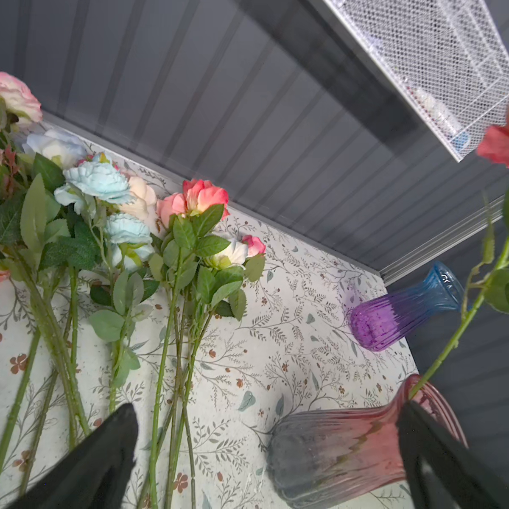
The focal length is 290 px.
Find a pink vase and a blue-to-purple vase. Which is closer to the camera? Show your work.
Pink vase: pixel (333, 453), depth ≈ 31.2 cm
Blue-to-purple vase: pixel (384, 319), depth ≈ 61.0 cm
Depths: 31.2 < 61.0
Closer to the camera: pink vase
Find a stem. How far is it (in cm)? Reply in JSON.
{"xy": [36, 334], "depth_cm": 29.1}
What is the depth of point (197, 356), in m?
0.392
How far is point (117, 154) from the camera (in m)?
0.489
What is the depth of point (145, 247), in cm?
39.3
